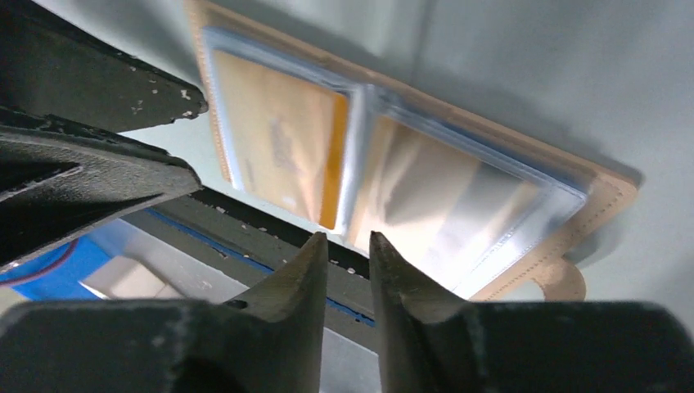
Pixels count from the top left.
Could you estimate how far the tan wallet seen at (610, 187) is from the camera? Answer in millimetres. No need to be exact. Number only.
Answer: 103
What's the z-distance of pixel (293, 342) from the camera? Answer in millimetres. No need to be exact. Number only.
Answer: 67
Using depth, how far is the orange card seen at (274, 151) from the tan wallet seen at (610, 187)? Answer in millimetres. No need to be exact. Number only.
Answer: 128
